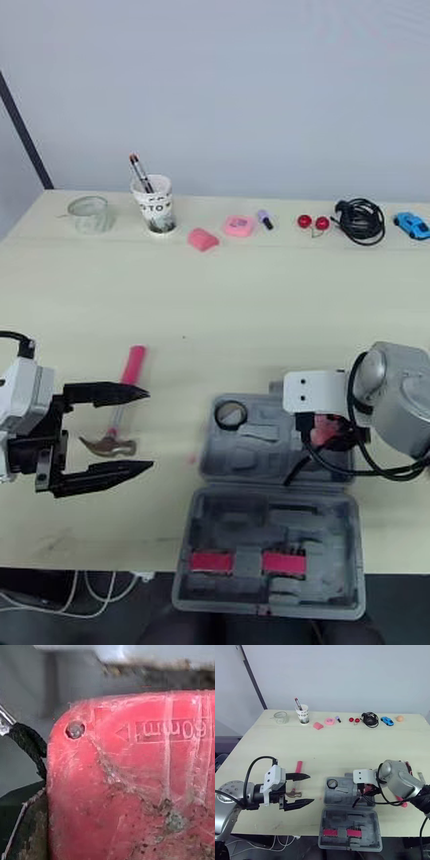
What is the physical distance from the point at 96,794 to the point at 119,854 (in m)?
0.013

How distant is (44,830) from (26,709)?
3.0 centimetres

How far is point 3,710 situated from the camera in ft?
0.312

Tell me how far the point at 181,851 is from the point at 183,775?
0.016 meters

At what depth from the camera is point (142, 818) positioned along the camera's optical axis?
8.2 centimetres

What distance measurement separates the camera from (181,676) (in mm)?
100

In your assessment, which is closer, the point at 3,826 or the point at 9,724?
the point at 3,826

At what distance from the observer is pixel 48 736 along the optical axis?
9.9 cm

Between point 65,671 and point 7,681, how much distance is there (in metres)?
0.014

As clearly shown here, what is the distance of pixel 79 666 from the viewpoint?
9.6 cm

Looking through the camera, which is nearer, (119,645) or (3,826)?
(3,826)

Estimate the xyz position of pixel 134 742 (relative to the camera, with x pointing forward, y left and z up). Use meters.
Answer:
(0.084, -0.006, 0.002)

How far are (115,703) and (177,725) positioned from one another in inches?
0.56

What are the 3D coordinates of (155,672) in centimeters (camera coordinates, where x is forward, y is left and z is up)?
(9.9, -1.2, 2.0)

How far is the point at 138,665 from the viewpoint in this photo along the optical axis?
0.093 m

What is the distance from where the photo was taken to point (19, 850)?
7.0 cm

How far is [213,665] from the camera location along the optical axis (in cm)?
9.4

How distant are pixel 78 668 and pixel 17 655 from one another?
0.014 meters

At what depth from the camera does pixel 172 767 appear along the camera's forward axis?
8.3 centimetres

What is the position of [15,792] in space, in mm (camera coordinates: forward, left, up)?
(87, 20, -9)
